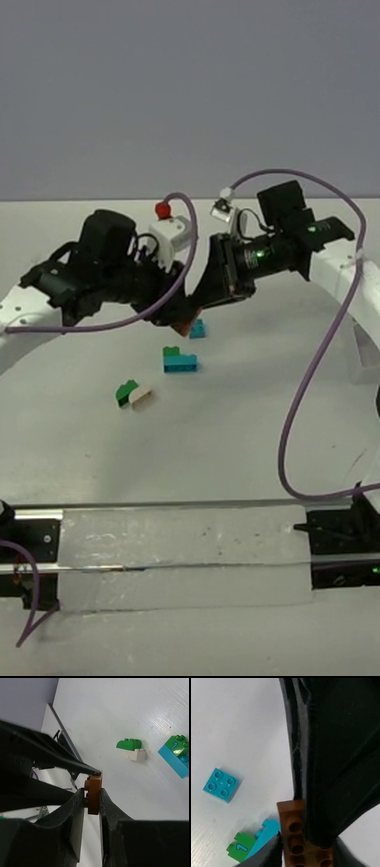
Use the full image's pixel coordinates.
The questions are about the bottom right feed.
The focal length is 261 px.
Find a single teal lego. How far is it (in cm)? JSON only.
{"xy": [220, 785], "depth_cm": 31.2}
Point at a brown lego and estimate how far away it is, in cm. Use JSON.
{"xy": [305, 861], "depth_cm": 14.8}
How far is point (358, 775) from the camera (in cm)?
11.3
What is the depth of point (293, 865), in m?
0.15
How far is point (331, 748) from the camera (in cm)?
10.2
